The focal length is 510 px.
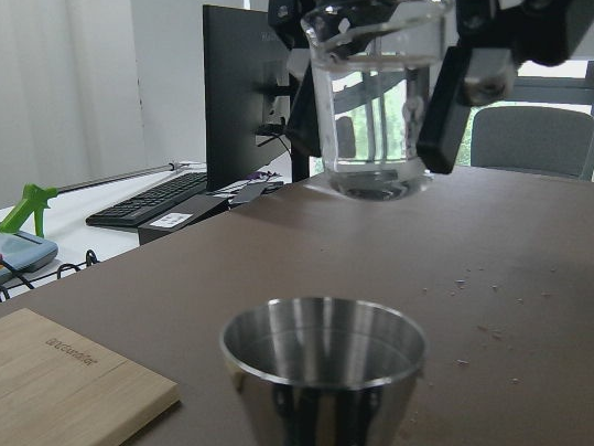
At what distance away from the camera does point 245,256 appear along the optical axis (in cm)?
73.7

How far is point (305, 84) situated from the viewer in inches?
10.00

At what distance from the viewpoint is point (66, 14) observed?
2333mm

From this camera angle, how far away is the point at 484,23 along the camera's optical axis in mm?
206

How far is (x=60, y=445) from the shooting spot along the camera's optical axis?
361mm

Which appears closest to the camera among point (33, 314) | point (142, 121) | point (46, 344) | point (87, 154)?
point (46, 344)

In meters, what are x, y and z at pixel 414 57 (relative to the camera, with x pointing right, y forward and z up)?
(0.047, 0.207, 0.065)

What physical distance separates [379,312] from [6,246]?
2.927 ft

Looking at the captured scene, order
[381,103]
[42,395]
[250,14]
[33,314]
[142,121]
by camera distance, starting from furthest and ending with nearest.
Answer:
[142,121], [250,14], [33,314], [42,395], [381,103]

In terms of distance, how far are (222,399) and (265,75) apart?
31.07 inches

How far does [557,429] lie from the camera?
41.0 centimetres

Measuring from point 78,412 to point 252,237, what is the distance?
445 mm

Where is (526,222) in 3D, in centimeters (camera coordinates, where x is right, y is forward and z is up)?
(38.7, 88.3, 0.1)

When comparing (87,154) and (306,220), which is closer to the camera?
(306,220)

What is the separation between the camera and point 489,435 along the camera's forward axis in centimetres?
40.3

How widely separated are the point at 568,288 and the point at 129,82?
2.073 metres

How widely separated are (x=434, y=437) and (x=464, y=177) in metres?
0.866

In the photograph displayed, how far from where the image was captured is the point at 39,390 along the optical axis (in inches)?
16.50

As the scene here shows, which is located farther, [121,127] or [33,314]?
[121,127]

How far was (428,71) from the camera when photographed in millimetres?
210

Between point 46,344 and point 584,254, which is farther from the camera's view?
point 584,254

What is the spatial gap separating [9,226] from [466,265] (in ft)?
2.758

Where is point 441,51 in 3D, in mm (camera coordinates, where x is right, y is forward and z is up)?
(58, 210, 69)
